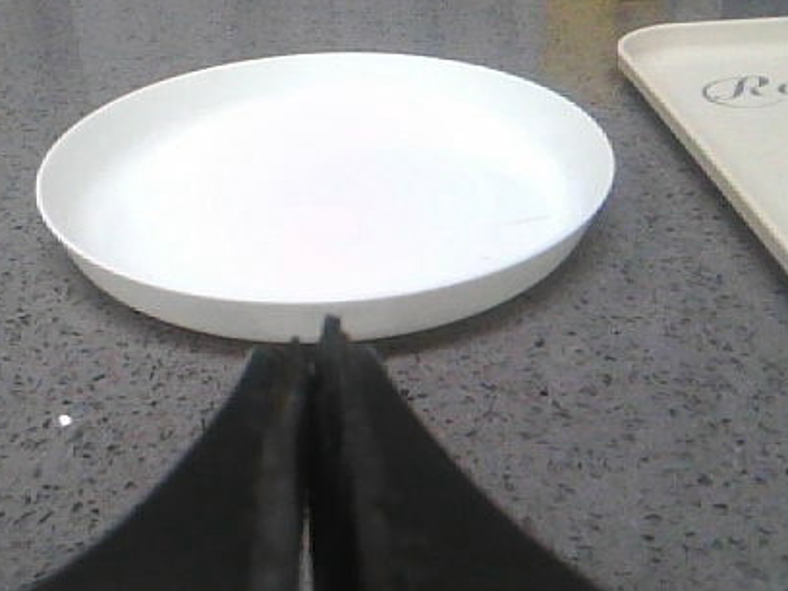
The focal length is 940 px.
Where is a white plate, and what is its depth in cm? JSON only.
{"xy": [327, 186], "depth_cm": 33.8}
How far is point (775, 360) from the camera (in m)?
0.238
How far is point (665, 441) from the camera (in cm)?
21.4
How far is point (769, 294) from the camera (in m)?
0.264
